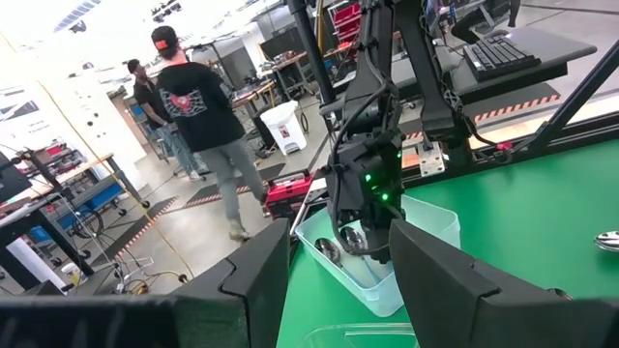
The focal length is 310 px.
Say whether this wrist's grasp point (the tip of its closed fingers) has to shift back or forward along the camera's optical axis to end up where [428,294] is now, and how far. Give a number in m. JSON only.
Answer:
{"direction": "back", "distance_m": 0.031}

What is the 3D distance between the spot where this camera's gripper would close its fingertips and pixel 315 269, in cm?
50.7

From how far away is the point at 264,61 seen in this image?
18.492ft

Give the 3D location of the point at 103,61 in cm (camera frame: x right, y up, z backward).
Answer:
(-324.1, 179.1, -480.3)

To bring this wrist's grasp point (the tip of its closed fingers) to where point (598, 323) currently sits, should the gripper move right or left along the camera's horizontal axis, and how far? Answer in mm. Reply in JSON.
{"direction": "right", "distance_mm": 24}

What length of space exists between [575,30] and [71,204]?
216.43 inches

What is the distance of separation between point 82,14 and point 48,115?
150.1 centimetres

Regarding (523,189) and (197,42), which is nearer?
(523,189)

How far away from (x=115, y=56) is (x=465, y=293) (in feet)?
19.778

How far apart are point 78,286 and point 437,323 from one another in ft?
12.289

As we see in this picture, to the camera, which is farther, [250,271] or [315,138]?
[315,138]

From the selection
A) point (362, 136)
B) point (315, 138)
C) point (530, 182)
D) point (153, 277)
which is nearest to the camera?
point (362, 136)

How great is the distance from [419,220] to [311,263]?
0.220 meters

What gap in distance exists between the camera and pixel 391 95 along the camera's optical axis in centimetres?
40.7

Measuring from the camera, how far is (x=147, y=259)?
10.411 ft

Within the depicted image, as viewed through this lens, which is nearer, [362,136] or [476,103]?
[362,136]

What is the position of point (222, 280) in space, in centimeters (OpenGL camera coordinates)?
(-1.8, -2.1, -6.3)

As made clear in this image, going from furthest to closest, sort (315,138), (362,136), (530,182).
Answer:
1. (315,138)
2. (530,182)
3. (362,136)

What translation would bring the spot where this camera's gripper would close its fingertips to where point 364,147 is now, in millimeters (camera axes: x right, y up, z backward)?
(53, 55, -272)

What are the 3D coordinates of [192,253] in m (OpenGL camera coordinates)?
(-1.099, -0.708, -2.878)

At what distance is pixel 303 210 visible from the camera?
79.0cm

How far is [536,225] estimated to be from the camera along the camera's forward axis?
0.464 metres

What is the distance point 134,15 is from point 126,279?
4214 mm

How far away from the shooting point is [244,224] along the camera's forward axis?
296.3 centimetres

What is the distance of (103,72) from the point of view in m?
4.842

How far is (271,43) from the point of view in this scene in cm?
558.1

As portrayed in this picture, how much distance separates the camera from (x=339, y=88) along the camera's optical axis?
119.9 centimetres
